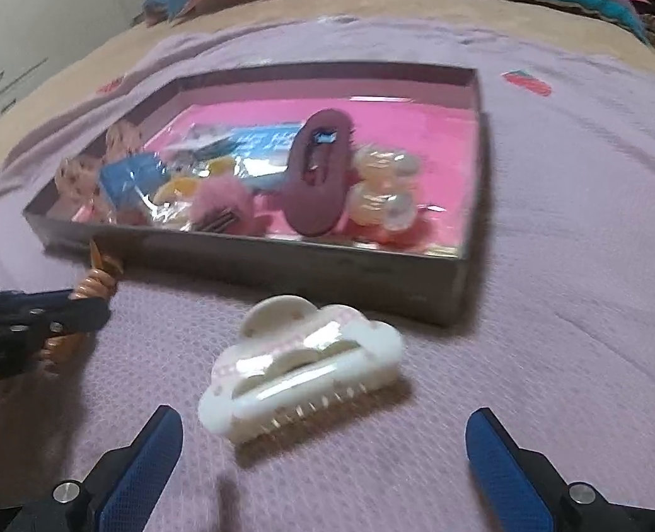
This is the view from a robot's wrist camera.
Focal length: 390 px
### Depth check: which is nearer the camera, the strawberry at (526, 79) or the purple quilt at (610, 247)?
(A) the purple quilt
(B) the strawberry
A

### Quick one: depth of the surface at (189, 339)?
(A) 6.8 inches
(B) 14.5 inches
(C) 1.5 inches
(D) 3.2 inches
A

### what is distance of the surface at (626, 227) to the camera
(A) 72.6 inches
(B) 15.5 inches
(C) 33.6 inches
(D) 7.2 inches
D

### Need the closer of the surface at (162, 26) and the surface at (522, 420) to the camera.
(A) the surface at (162, 26)
(B) the surface at (522, 420)
B

### I wonder if the surface at (169, 21) is further away from the camera than the surface at (161, 316).
(A) No
(B) Yes
B

### how far away is the purple quilt at (610, 247) from the strawberry at (526, 79)
(A) 27.5 inches
(B) 10.0 inches
(C) 16.6 inches
B

